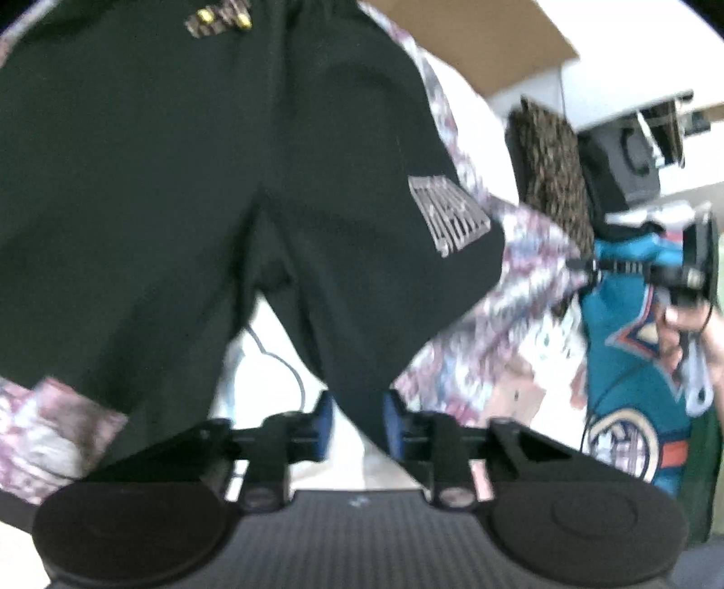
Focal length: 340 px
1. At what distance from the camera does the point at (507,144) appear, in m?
approximately 0.42 m
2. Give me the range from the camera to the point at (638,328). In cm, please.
approximately 38 cm
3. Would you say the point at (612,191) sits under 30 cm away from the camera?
no
